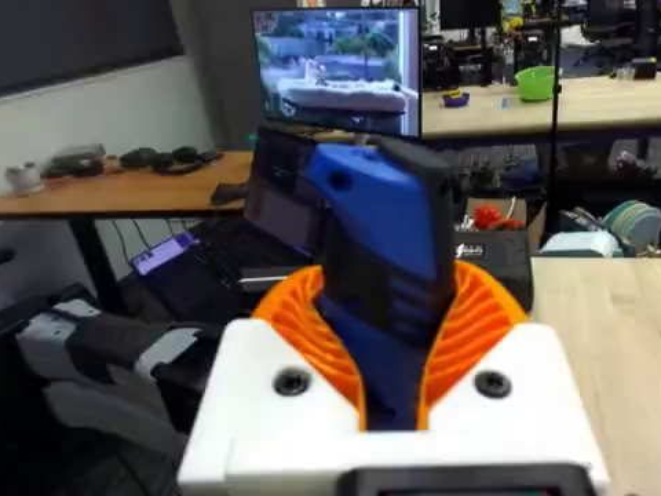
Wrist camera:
For this image, determine the depth of the surface at [496, 254]. -> ~0.79m.
How much more distant from the viewpoint is the surface at [497, 21] than the surface at [630, 101]? -> ~2.60m.
How long would a straight line from the surface at [127, 208] to the surface at [8, 115] be? -> ~0.96m.
Please estimate how far the surface at [497, 21] lies from the surface at [103, 444]. -> ~4.72m.
How far away does the surface at [8, 115] sit from the point where this was shot? -> ~2.25m.
